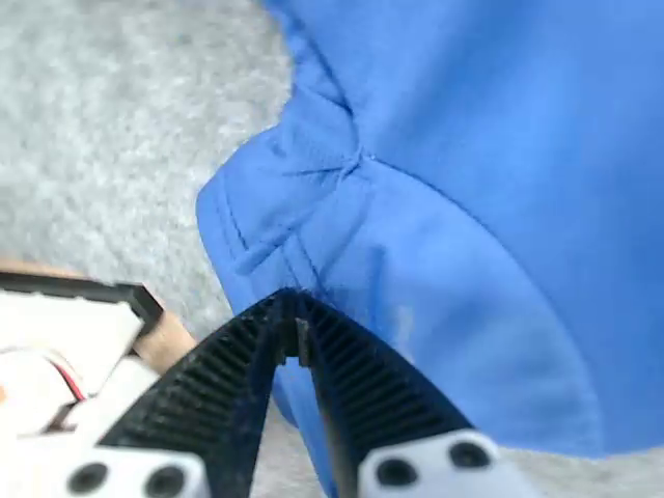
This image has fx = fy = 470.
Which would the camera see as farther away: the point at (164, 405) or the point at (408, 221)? the point at (408, 221)
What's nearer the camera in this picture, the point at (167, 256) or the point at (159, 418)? the point at (159, 418)
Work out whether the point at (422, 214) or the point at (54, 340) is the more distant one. the point at (54, 340)
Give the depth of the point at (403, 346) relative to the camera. 14.8 cm
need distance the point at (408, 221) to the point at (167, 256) 7.8 cm
